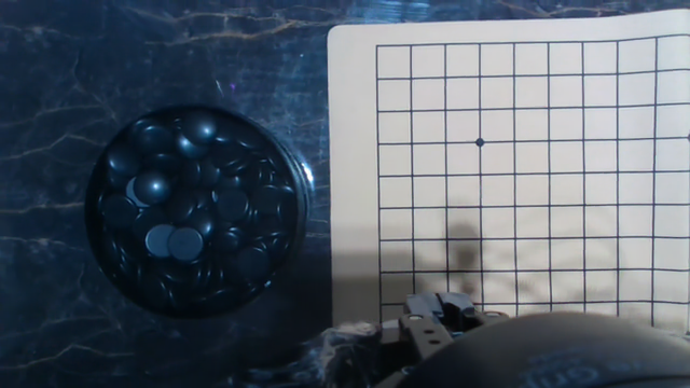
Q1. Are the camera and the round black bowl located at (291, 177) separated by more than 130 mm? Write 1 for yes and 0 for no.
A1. 1

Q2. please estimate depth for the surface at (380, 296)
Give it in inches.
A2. 13.5 in

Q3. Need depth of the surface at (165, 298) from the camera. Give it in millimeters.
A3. 292 mm

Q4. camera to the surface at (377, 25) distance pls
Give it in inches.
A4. 13.3 in

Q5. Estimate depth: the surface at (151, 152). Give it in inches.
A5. 11.5 in

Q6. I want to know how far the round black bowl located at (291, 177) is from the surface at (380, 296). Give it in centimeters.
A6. 11.0 cm

